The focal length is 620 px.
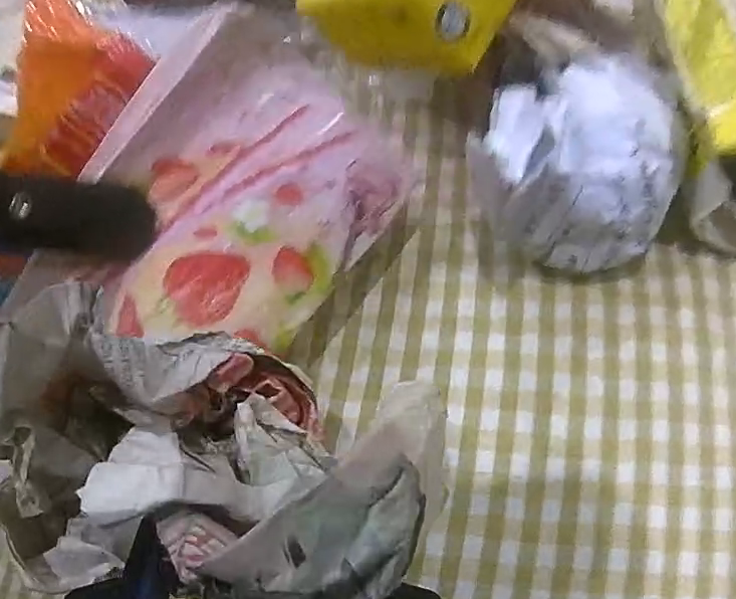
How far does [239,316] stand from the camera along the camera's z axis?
0.164 metres

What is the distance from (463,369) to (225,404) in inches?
3.42

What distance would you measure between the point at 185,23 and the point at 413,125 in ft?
0.318

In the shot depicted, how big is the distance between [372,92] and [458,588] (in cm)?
19.4

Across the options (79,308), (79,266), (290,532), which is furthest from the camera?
(79,266)

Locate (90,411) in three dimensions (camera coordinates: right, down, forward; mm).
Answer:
(-55, 22, 112)

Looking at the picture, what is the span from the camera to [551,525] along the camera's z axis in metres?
0.156

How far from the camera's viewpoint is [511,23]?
0.595 feet

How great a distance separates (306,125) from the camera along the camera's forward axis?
0.180m

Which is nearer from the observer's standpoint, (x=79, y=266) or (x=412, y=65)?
(x=79, y=266)

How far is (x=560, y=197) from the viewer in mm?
157

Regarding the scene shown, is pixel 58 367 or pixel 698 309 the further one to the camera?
pixel 698 309

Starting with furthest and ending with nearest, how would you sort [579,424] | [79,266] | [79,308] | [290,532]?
[579,424], [79,266], [79,308], [290,532]

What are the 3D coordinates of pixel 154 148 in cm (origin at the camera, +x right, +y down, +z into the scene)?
(-5.8, -4.3, 16.2)

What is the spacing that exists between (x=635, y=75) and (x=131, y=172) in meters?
0.153

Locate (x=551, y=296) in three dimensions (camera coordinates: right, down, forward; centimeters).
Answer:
(5.8, -0.2, 19.1)

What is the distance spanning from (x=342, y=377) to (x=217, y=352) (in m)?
0.078

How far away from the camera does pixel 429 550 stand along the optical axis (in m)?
0.159

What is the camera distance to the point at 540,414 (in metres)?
0.172

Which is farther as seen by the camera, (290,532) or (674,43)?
(674,43)

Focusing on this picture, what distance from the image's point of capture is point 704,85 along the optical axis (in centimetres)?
15.9

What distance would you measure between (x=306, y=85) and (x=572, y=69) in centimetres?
8.2

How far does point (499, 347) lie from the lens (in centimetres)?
18.6
